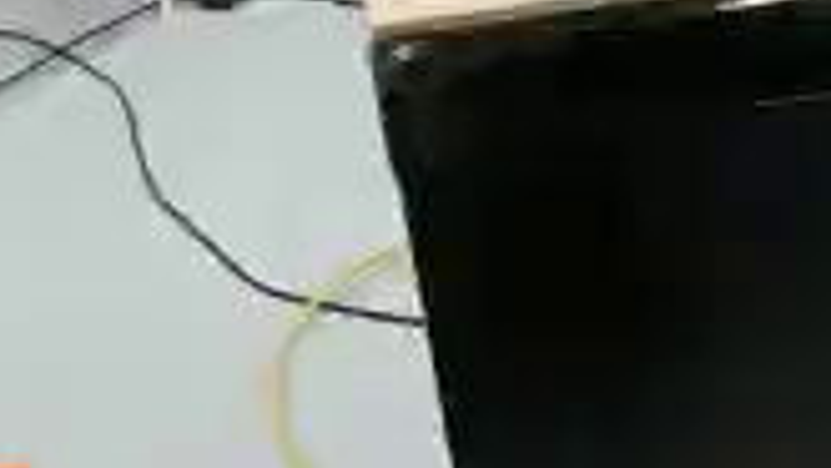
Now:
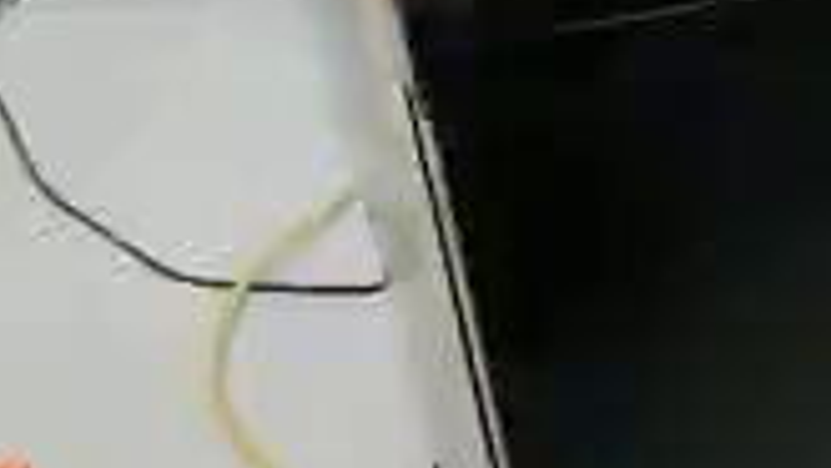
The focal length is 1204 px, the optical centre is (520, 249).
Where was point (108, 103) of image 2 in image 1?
[224, 118]
